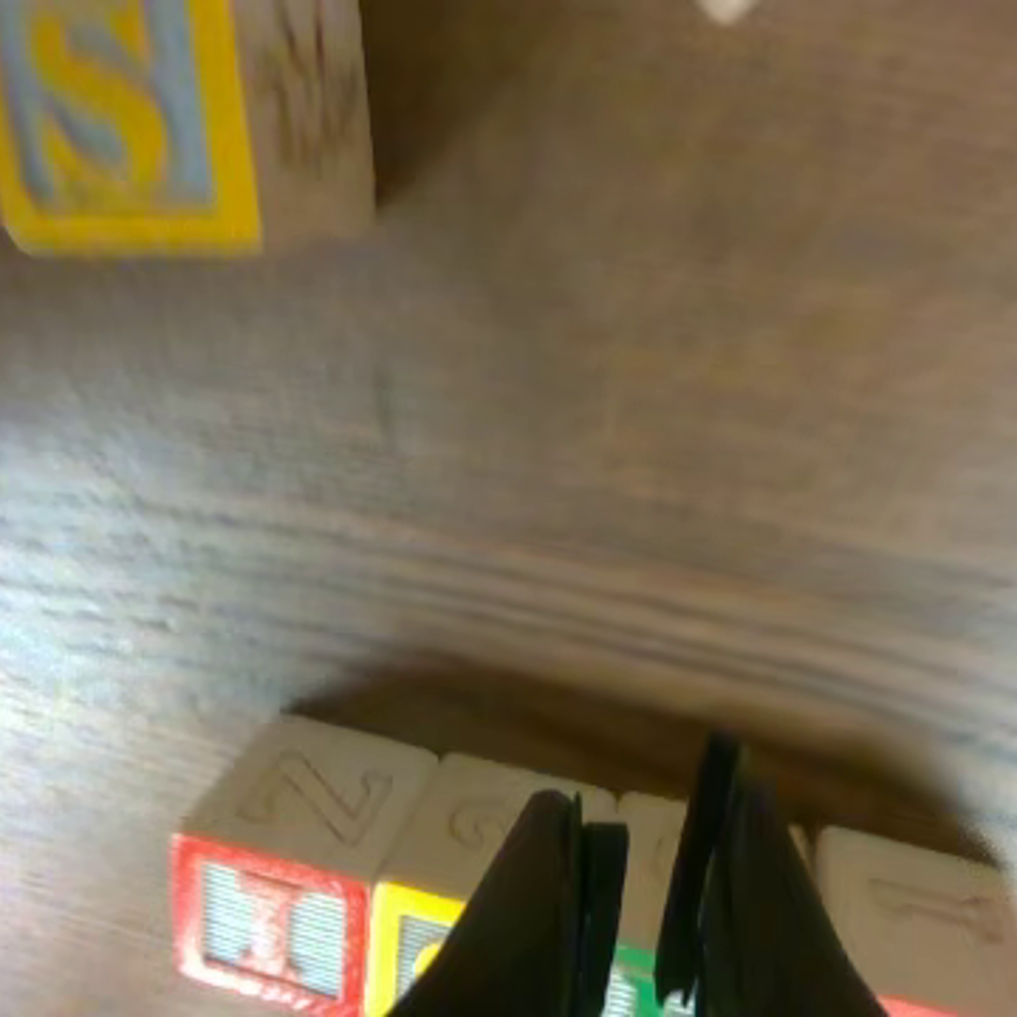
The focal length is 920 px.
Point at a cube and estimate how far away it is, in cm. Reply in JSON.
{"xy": [278, 851], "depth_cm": 12.5}
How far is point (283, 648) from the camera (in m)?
0.146
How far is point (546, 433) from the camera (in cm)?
12.5
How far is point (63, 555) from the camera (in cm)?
14.7
